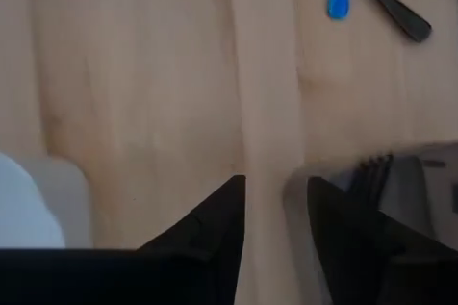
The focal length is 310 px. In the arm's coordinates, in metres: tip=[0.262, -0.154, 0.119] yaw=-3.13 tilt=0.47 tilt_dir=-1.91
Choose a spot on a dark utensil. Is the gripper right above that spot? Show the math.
Dark utensil: at (411, 22)
Spot straight below the gripper: (238, 180)
Error right in the picture ≈ 0.141 m
Error up in the picture ≈ 0.128 m
Picture right, in the arm's axes = (cos(yaw), sin(yaw)) = (cos(-3.13), sin(-3.13)) = (-1.000, -0.012)
Picture up, in the arm's axes = (-sin(yaw), cos(yaw)) = (0.012, -1.000)
Move = error right × picture right + error up × picture up = 0.141 × (-1.000, -0.012) + 0.128 × (0.012, -1.000) = (-0.139, -0.130) m
New position = tip + move = (0.262, -0.154) + (-0.139, -0.130) = (0.123, -0.284) m
Distance to move = √((-0.139)² + (-0.130)²) = 0.190 m
Lined up (within 0.02 m)? 0.190 ≥ 0.02, so no
